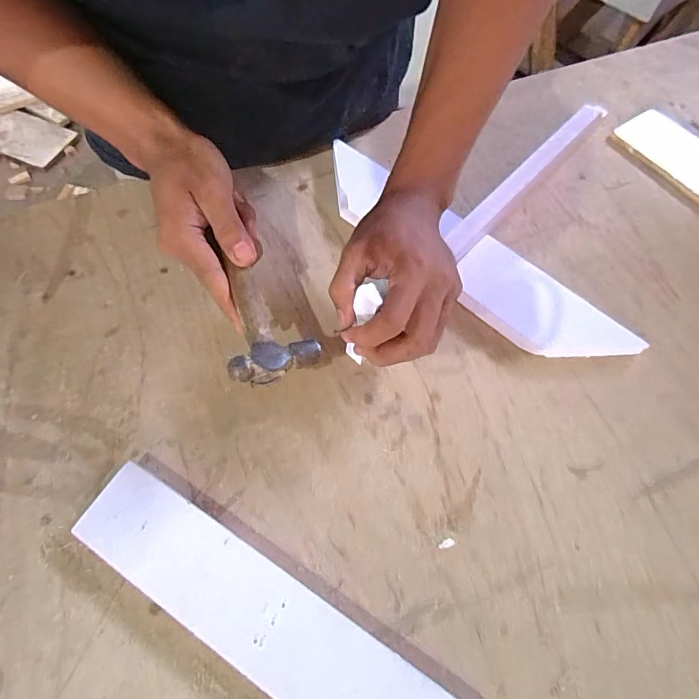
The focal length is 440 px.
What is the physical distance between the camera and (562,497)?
0.36 m

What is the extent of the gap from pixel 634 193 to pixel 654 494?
32.3cm

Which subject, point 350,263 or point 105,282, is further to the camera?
point 105,282

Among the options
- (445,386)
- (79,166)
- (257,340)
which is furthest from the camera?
(79,166)

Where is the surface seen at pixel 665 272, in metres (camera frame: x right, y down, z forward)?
(0.313, -0.077, 0.460)

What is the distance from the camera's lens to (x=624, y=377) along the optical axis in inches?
16.37

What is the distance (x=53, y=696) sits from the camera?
28.9cm

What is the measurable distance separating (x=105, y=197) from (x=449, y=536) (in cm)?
47.5

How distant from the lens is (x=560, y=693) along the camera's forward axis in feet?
1.01

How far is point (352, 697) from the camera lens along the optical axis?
0.950 ft

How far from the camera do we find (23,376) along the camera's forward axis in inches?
14.83

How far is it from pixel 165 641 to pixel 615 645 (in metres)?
0.31

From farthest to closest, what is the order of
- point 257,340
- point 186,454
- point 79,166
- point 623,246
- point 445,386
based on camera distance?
point 79,166, point 623,246, point 445,386, point 186,454, point 257,340

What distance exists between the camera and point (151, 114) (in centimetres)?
32.8

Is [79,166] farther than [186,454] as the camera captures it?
Yes

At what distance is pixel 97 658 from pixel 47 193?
1.56 m

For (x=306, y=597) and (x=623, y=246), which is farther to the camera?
(x=623, y=246)

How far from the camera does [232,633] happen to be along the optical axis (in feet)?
0.96

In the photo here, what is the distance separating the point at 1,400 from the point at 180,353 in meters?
0.15

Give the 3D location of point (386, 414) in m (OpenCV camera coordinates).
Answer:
(0.030, 0.055, 0.383)

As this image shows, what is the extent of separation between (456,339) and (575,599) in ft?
0.71

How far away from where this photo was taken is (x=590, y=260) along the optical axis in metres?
0.46

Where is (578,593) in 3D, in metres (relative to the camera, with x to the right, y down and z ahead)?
(0.164, 0.176, 0.335)
